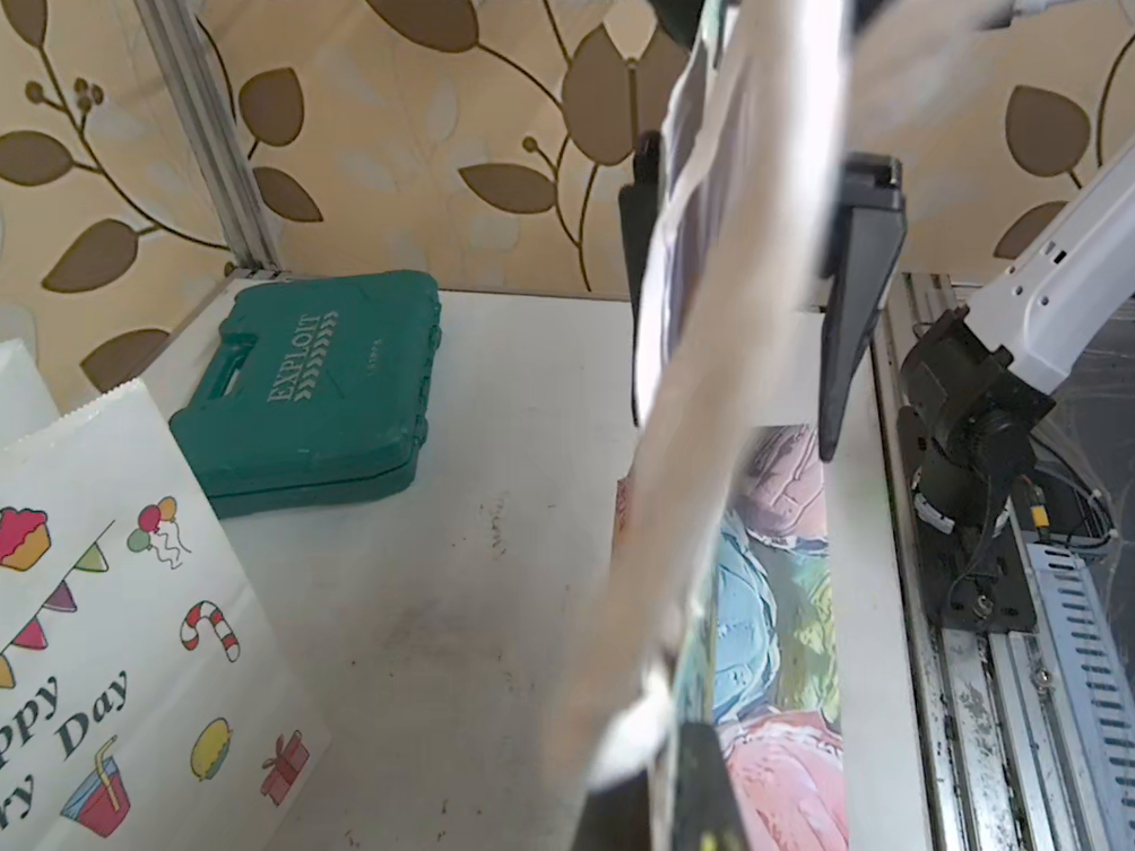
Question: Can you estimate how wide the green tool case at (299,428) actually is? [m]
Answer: 0.188 meters.

